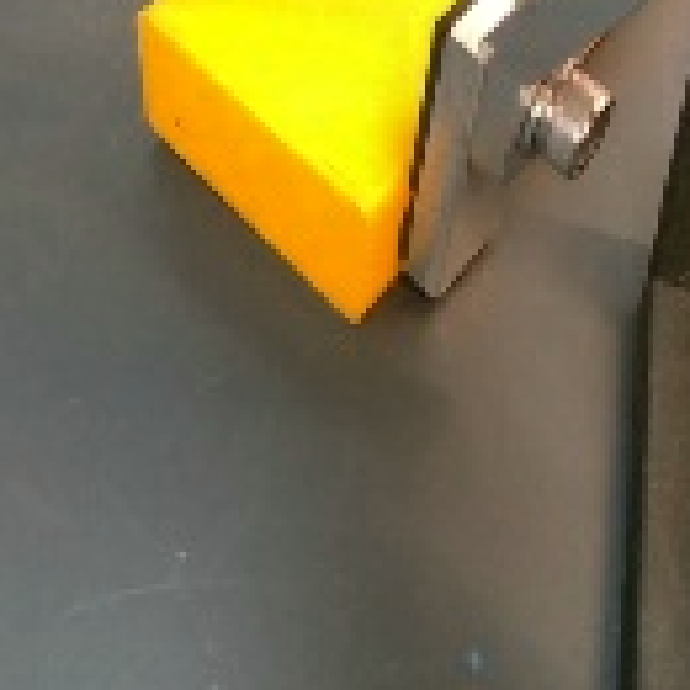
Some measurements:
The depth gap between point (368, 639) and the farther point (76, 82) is 0.048 metres.
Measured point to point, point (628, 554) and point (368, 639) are 0.037 metres apart.
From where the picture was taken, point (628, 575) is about 0.117 metres away.
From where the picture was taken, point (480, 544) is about 0.120 metres away.
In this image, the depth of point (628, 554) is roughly 0.119 metres.
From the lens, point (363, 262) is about 0.132 metres away.
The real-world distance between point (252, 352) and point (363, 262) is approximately 0.021 metres.
